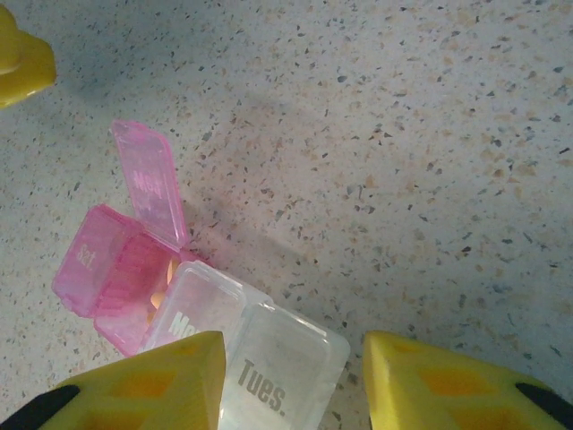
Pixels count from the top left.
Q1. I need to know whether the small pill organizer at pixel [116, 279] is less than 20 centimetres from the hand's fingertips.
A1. Yes

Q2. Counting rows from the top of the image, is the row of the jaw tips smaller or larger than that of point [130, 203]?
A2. Larger

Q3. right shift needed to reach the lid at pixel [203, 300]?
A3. No

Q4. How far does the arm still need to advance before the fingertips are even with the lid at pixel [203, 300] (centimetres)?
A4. Approx. 2 centimetres

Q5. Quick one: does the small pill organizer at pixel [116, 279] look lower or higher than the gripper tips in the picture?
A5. Higher

